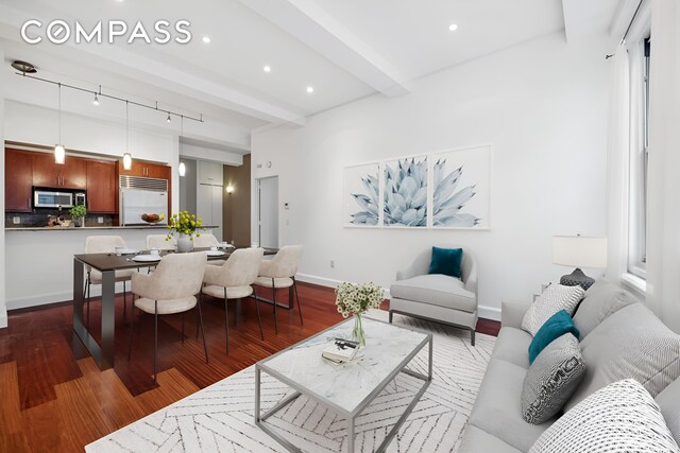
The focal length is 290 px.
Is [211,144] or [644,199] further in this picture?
[211,144]

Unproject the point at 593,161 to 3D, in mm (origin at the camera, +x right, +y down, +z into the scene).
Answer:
(2618, -670, 2977)

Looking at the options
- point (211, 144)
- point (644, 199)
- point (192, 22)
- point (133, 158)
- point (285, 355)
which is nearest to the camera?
point (285, 355)

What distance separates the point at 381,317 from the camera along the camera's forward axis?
3.68 m

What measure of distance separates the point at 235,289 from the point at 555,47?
170 inches

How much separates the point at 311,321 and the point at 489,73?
3.78 m

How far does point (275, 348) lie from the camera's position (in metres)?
2.76

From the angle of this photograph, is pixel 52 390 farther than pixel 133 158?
No

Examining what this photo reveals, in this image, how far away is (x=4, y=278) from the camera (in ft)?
11.4

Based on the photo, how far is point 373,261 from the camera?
4703 mm

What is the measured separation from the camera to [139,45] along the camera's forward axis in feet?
10.8

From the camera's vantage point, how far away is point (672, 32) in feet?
4.99

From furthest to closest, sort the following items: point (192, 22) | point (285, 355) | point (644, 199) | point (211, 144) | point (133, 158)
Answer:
point (211, 144) > point (133, 158) > point (192, 22) > point (644, 199) > point (285, 355)

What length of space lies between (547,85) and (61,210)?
7542 mm

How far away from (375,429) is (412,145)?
3.59 meters

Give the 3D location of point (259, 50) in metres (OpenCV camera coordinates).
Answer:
(-0.98, -2.14, 3.50)

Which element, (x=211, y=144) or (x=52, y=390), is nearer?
(x=52, y=390)

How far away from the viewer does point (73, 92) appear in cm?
436

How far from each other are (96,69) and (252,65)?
2031 mm

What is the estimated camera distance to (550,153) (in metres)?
3.20

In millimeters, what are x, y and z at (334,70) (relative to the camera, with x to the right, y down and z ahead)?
(-81, -2164, 3992)

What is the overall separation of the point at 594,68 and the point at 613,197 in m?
1.47

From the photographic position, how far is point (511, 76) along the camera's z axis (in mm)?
3441
